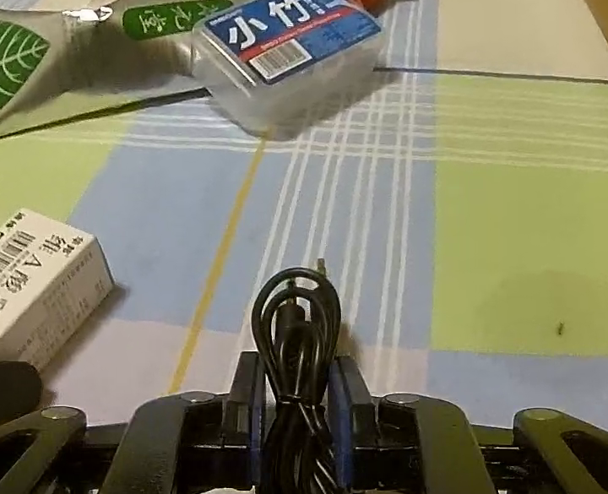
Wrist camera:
**Question:** Estimate the camera's range to the spot at pixel <556, 29>. I need it in centimetres. A rough figure will do. Spell it out.
**Answer:** Thirty-four centimetres.

**Question:** Need depth of the spot at pixel <247, 237> from the camera. I need it in centimetres. A rough figure will do. Spell it out.
**Answer:** Twenty-three centimetres.

**Question:** Could you work out the distance between the spot at pixel <346, 13> and the spot at pixel <175, 348> in centimetres? A rough figure will do. Spell it out.
**Answer:** Eighteen centimetres.

**Question:** How far into the scene is the spot at pixel <52, 178>, counting from the camera in centimetres? A rough figure will do. Spell it out.
**Answer:** Twenty-seven centimetres.

**Question:** What's the range from the camera to the spot at pixel <175, 348> in centimetres? A rough figure will do. Spell it out.
**Answer:** Twenty centimetres.

**Question:** Of the two, the spot at pixel <346, 13> and the spot at pixel <331, 203>, which one is farther back?
**Answer:** The spot at pixel <346, 13>.

**Question:** What's the range from the camera to the spot at pixel <278, 157> in centimetres? A rough figure will do. Spell it out.
**Answer:** Twenty-seven centimetres.

